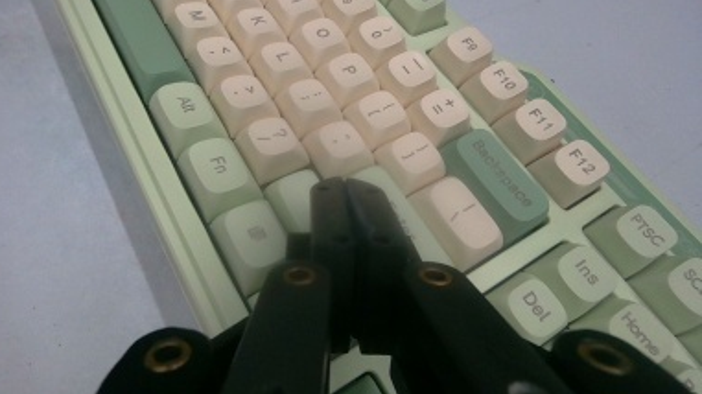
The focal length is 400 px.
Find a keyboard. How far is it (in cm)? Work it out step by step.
Position in the image: (277, 85)
Opposite edges: (115, 132), (667, 201)
Apparent size = sqrt((667 - 115)**2 + (201 - 132)**2) = 556 px
Real size ~ 18.4 cm
Distance from the camera = focal length * real size / apparent size = 400 * 18.4 / 556 = 13.2 cm
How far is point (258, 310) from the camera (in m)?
0.064
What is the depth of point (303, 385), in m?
0.051
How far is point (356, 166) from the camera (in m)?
0.121
